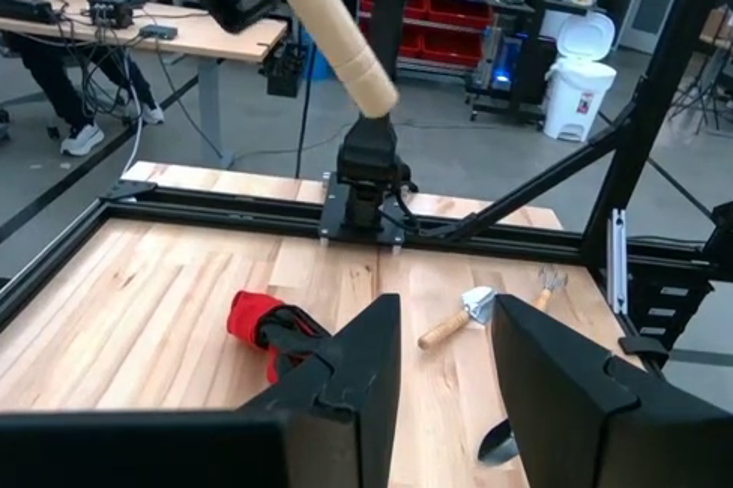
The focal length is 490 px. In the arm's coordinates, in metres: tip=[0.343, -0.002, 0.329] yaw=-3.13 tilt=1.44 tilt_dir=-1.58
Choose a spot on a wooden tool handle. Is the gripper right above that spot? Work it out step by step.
Wooden tool handle: pixel (362, 60)
Going straight down, the gripper lands: below the picture
Error right in the picture ≈ -0.032 m
Error up in the picture ≈ 0.114 m
Picture right, in the arm's axes = (cos(yaw), sin(yaw)) = (cos(-3.13), sin(-3.13)) = (-1.000, -0.012)
Picture up, in the arm's axes = (-sin(yaw), cos(yaw)) = (0.012, -1.000)
Move = error right * picture right + error up * picture up = -0.032 * (-1.000, -0.012) + 0.114 * (0.012, -1.000) = (0.033, -0.114) m
Goal = tip + move = (0.343, -0.002) + (0.033, -0.114) = (0.376, -0.116) m
Length of the move = sqrt(0.033^2 + (-0.114)^2) = 0.119 m
Lined up (within 0.02 m)? 0.119 >= 0.02, so no
